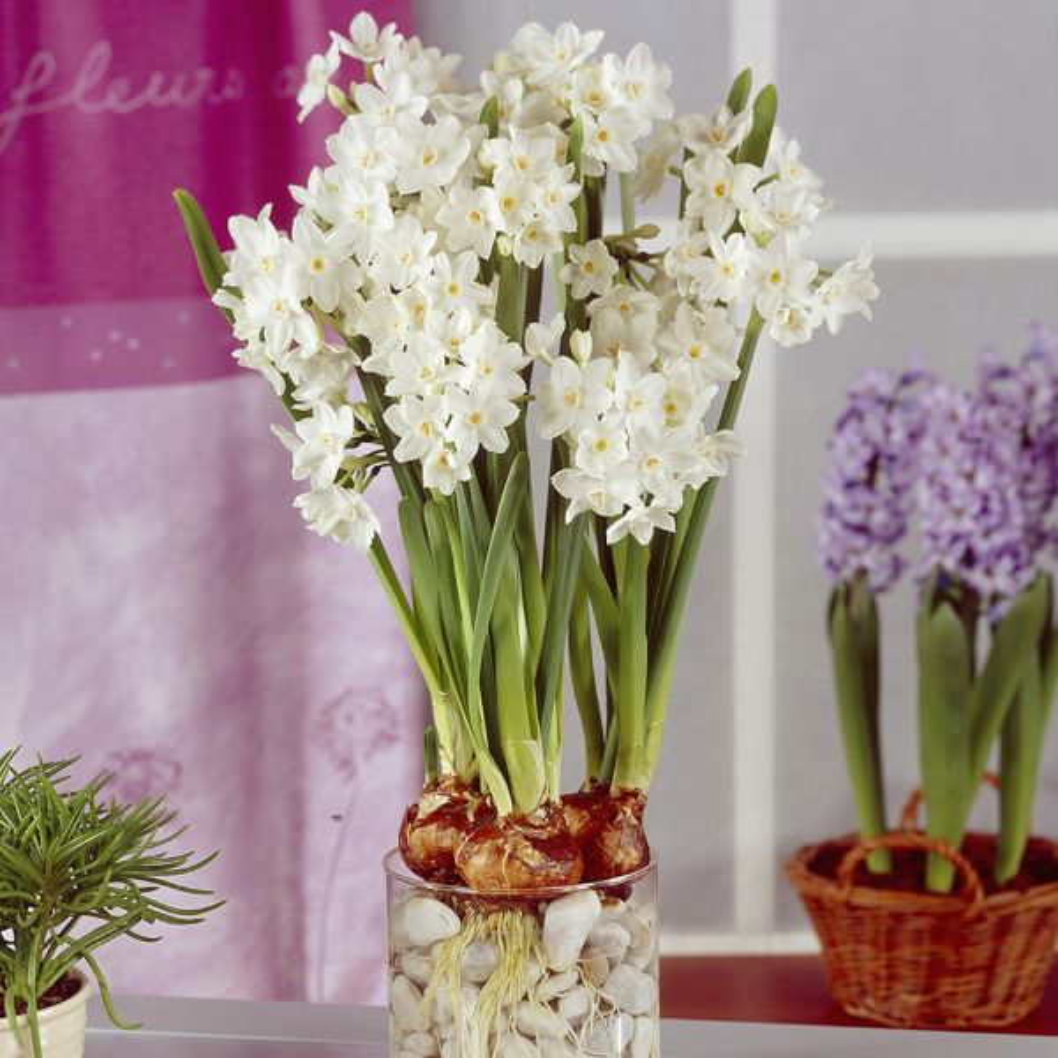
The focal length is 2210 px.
width of the green leaf @ (944, 732), in metres? Number only.
Answer: 0.031
Could you tell me how long the green leaf @ (944, 732) is in the real world, in metres? Number only.
Answer: 0.179
How long does the white decorative stone @ (568, 926) measure from end to end, in metres? Number only.
Answer: 0.027
Seen from the camera, which is farther off, the green leaf @ (944, 732) or the white decorative stone @ (568, 926)?
Answer: green leaf
